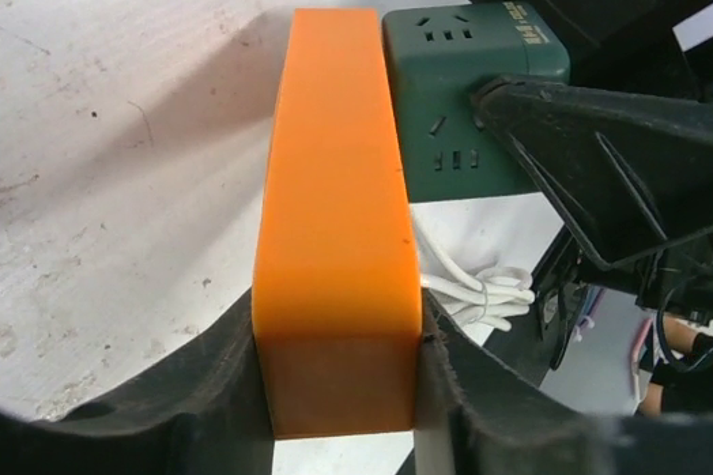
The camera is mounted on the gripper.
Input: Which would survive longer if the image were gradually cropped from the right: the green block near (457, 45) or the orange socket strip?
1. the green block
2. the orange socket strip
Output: 2.
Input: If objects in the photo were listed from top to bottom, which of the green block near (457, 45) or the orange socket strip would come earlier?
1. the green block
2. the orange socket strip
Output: 1.
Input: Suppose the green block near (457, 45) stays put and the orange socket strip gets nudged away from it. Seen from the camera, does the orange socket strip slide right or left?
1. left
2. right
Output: 1.
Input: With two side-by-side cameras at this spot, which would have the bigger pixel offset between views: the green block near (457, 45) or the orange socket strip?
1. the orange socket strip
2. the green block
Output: 1.
